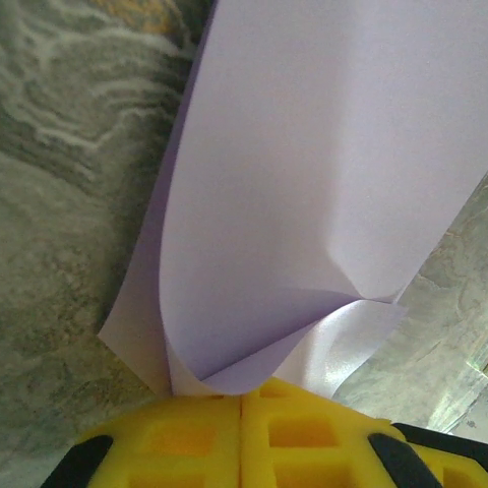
What's the sideways correction so the jaws line up with the paper near 341,126?
Answer: right by 1.8 cm
In its own camera frame, must the tool tip rise or drop to point straight at the paper near 341,126?
A. down B. up
Answer: B.
